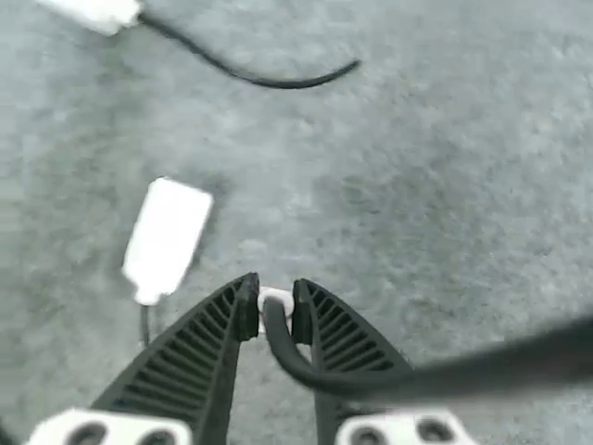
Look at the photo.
the surface at (534, 66) camera range (centimeters) ... 23.3
closer to camera (the surface at (574, 31) vs the surface at (291, 313)) ... surface at (291, 313)
the surface at (329, 30) range from camera (centimeters) ... 23.3
the grey felt-like table cover at (463, 185) depth (from camera) (centimeters) ... 22.4
the surface at (467, 306) distance from viewpoint (centimeters) ... 21.7
